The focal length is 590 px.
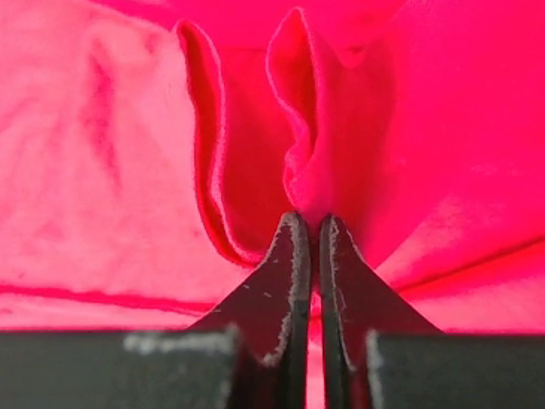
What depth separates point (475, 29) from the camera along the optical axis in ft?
0.657

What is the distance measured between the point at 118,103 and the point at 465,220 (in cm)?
19.0

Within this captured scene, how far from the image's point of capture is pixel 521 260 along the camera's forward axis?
0.829 feet

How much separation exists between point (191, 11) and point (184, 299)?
0.157m

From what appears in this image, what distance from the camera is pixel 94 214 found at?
1.128ft

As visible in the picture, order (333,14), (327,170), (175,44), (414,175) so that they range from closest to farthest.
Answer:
(327,170) < (414,175) < (333,14) < (175,44)

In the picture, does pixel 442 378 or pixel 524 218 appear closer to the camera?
pixel 442 378

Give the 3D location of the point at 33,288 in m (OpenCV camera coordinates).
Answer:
(-0.146, 0.051, 0.377)

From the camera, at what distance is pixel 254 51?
0.245m

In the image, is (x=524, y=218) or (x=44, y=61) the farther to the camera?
(x=44, y=61)

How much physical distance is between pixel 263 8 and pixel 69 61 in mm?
125

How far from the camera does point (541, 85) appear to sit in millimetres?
231

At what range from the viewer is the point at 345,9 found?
246mm

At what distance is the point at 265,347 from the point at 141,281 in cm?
28.1

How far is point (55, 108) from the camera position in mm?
336

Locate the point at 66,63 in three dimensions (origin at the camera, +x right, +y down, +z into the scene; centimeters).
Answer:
(-11.3, -7.8, 32.5)

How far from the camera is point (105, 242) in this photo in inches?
13.63

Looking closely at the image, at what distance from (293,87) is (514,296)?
0.149 metres

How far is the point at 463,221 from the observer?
0.862 feet

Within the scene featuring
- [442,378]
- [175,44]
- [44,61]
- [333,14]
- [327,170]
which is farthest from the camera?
[44,61]

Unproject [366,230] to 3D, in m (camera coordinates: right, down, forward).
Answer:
(0.027, 0.007, 0.166)

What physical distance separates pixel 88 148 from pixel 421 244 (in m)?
0.189

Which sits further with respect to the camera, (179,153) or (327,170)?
(179,153)
